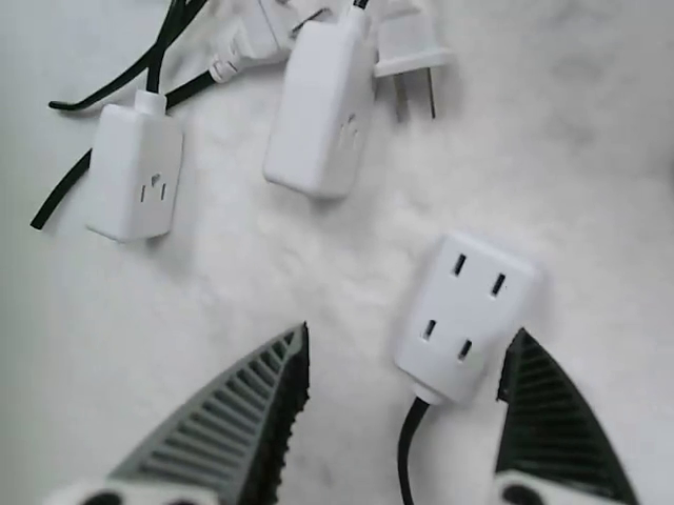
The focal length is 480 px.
Prompt: How long is the white outlet socket near (463, 314) from one end to the other?
Response: about 4.9 cm

Prompt: The white outlet socket near (463, 314) width?
Response: about 2.8 cm

Prompt: What's the straight distance from the loose two-prong plug near (411, 51) over to the white outlet socket near (463, 314)?
Response: about 7.8 cm

